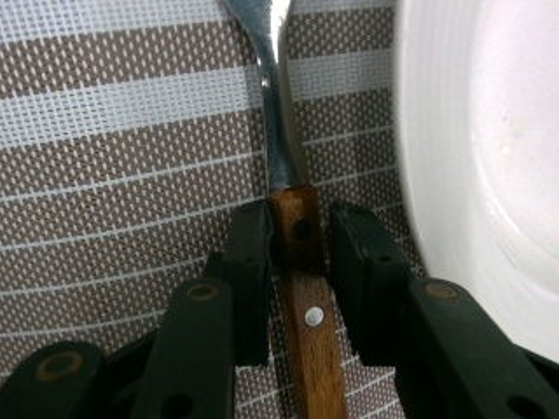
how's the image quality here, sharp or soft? It's a bit soft and grainy, but the main objects are still easy to make out.
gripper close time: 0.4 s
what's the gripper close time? 0.4 s
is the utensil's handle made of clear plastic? No, the handle looks like brown wood.
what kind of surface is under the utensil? It's a woven mat or cloth with brown and pale stripes.
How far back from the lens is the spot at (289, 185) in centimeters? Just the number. 9.7
